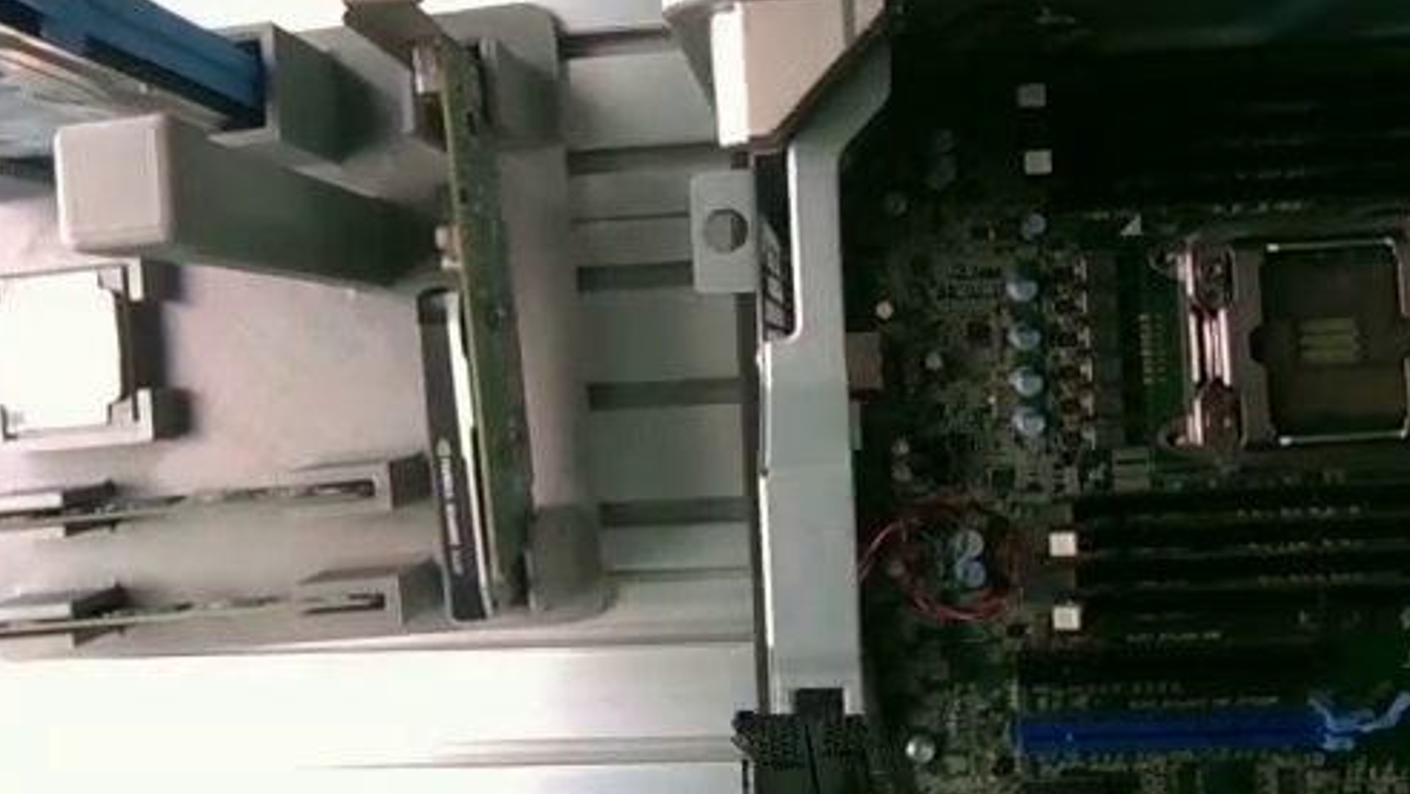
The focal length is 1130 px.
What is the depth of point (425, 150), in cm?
38.0
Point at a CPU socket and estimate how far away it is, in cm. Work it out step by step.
Pixel: (1331, 333)
Edge pixels: (1312, 228), (1326, 454)
Size in the image = √((1326 - 1312)² + (454 - 228)²) = 226 px
Actual size ≈ 6.9 cm
Depth = focal length · actual size / size in the image = 1130 · 6.9 / 226 = 34.5 cm
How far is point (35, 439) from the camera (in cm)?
37.7
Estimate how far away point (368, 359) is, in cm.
37.8
